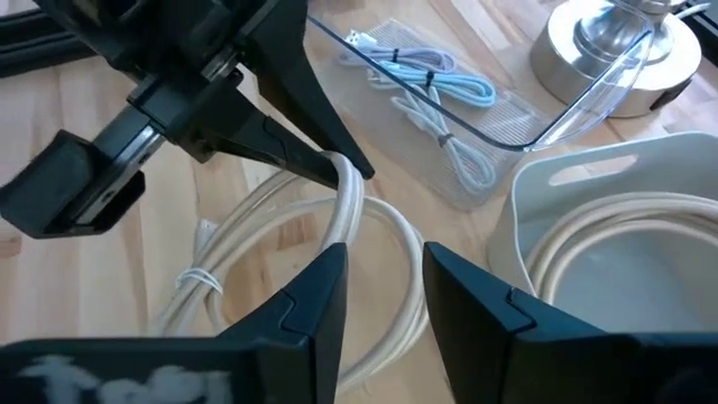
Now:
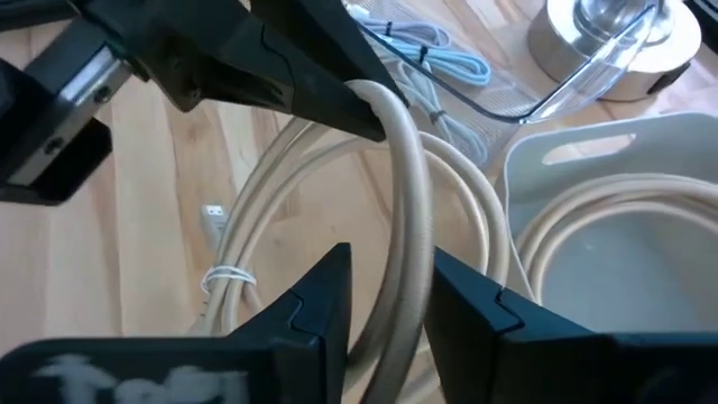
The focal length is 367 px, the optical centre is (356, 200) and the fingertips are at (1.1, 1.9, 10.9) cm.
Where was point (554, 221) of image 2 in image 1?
[563, 240]
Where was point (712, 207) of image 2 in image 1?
[715, 223]
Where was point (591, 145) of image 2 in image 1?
[596, 165]
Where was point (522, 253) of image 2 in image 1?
[532, 271]
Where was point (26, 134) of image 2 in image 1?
[89, 189]
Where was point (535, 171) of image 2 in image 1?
[543, 191]
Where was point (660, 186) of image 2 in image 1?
[663, 205]
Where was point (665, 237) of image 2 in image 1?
[672, 254]
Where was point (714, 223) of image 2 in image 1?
[716, 239]
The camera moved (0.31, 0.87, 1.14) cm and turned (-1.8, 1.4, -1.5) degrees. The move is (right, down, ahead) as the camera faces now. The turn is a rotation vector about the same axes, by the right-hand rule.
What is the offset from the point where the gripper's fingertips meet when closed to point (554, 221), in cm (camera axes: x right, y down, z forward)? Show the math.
Same point in image 1: (563, 240)
Lens distortion: small, but the shift is too small to rely on once the turn is undone
Depth by eye ≈ 21.6 cm
Right of the camera ≈ 11.8 cm
Down from the camera ≈ 1.2 cm
Offset = (right, down, depth) − fingertips = (11.8, 1.2, 21.6) − (1.1, 1.9, 10.9) = (10.7, -0.7, 10.7) cm
Between the fingers? no
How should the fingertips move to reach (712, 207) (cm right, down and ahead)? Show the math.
Same point in image 1: (715, 223)
Lens distortion: small, but the shift is too small to rely on once the turn is undone
Depth by eye ≈ 18.9 cm
Right of the camera ≈ 18.7 cm
Down from the camera ≈ 0.3 cm
Offset = (right, down, depth) − fingertips = (18.7, 0.3, 18.9) − (1.1, 1.9, 10.9) = (17.6, -1.6, 8.0) cm
Between the fingers? no
